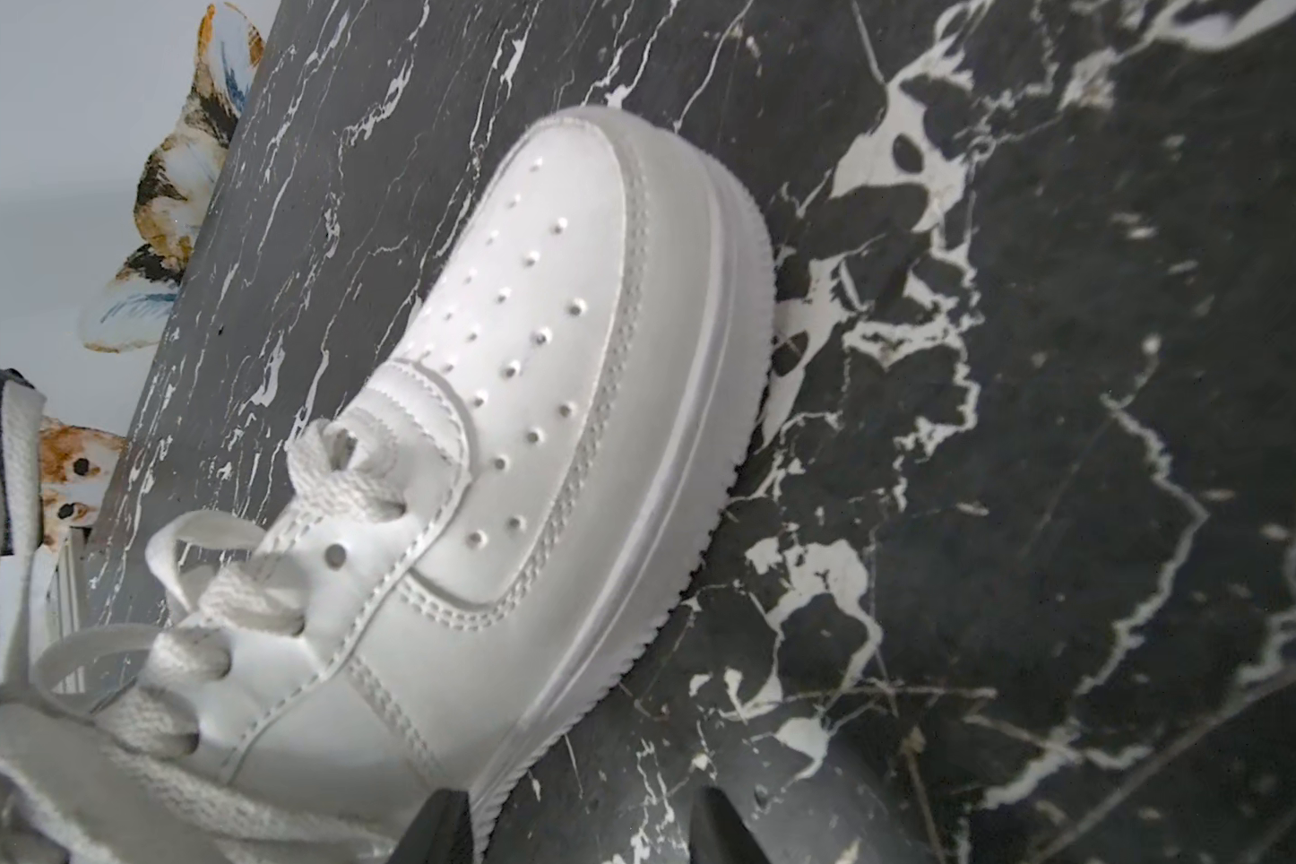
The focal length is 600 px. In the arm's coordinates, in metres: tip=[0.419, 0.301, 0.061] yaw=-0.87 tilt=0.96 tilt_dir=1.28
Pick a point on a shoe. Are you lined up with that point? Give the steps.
Shoe: at (164, 842)
Going straight down, the gripper lands at: (714, 780)
Offset right in the image: about -0.057 m
Offset up in the image: about -0.006 m
Image right, in the arm's axes = (cos(yaw), sin(yaw)) = (cos(-0.87), sin(-0.87)) = (0.645, -0.764)
Image up, in the arm's axes = (-sin(yaw), cos(yaw)) = (0.764, 0.645)
Move = offset right * image right + offset up * image up = -0.057 * (0.645, -0.764) + (-0.006) * (0.764, 0.645) = (-0.041, 0.040) m
New position = tip + move = (0.419, 0.301) + (-0.041, 0.040) = (0.378, 0.341) m
Distance to move = sqrt((-0.041)^2 + 0.040^2) = 0.057 m
Lined up (within 0.02 m)? 0.057 >= 0.02, so no
